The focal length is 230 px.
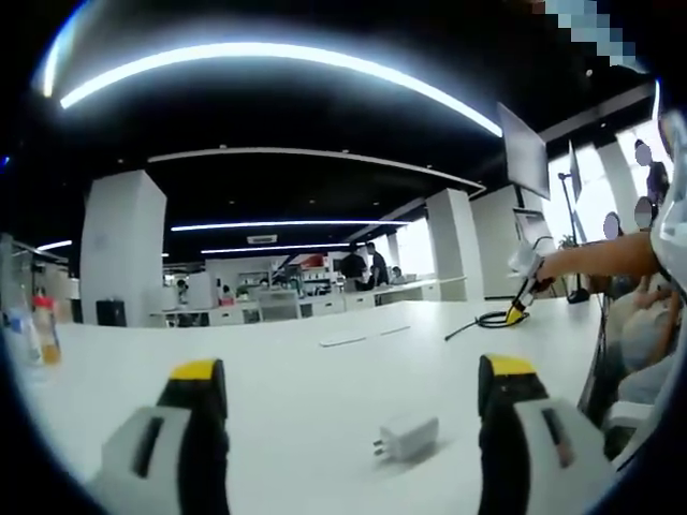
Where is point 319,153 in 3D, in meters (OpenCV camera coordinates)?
(-0.397, -1.413, 2.858)

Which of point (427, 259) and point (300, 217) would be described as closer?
point (300, 217)

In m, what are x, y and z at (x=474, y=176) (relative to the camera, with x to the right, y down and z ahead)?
(2.774, -1.767, 4.174)

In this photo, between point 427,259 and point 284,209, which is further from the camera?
point 427,259

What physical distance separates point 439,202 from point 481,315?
483.6 centimetres

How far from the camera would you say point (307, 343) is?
0.64 m

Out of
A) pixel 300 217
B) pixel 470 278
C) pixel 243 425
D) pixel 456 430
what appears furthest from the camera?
pixel 300 217

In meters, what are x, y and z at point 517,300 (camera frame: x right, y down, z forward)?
(0.424, 0.110, 0.441)

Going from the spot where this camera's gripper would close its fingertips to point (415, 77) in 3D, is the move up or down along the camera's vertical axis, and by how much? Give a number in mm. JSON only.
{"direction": "up", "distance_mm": 1716}

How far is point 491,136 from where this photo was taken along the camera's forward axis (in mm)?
2834

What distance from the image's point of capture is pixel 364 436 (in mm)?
190

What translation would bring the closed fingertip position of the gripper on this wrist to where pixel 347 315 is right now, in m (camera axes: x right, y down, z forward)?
(-0.003, 0.246, 0.990)

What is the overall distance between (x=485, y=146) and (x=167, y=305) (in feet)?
17.48

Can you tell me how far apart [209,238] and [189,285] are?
3.88 m

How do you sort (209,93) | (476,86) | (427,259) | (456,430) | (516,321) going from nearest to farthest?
(456,430), (516,321), (209,93), (476,86), (427,259)

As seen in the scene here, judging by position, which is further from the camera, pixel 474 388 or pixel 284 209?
pixel 284 209

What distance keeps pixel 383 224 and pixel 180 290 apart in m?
5.30

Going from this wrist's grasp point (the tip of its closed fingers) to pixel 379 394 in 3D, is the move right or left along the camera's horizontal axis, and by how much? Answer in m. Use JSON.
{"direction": "right", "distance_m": 0.049}

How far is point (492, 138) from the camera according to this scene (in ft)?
9.50

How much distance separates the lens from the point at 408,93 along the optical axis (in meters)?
2.10

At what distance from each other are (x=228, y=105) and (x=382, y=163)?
2.44 metres

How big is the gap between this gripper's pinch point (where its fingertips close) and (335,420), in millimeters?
188

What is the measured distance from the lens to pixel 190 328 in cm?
93.6

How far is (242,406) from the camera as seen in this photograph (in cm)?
25.9

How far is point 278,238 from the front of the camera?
19.437 feet

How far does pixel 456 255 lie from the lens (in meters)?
4.50

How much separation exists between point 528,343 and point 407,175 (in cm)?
426.1
